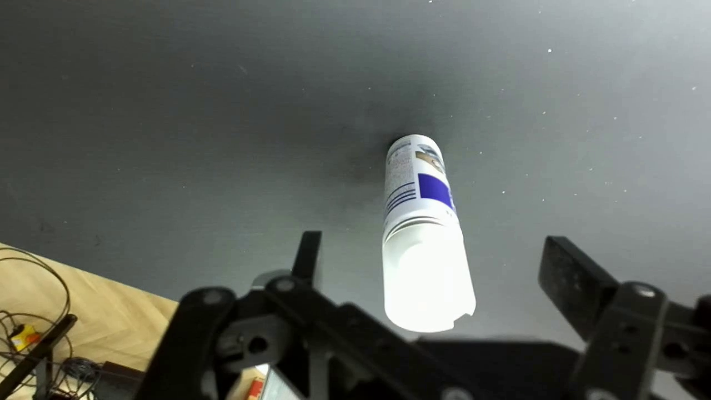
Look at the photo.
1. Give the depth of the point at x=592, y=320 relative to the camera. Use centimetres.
12.7 centimetres.
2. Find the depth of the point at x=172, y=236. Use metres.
0.530 metres.
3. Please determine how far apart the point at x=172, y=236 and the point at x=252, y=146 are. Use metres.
0.179 metres.
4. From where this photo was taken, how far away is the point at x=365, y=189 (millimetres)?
473 millimetres.
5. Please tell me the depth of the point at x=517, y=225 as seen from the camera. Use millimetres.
482 millimetres.
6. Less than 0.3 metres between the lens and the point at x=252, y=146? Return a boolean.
False
